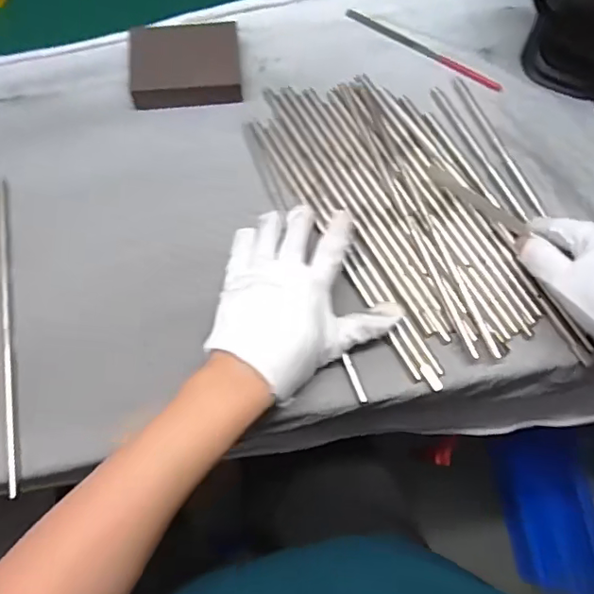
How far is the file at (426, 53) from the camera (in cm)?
49.9
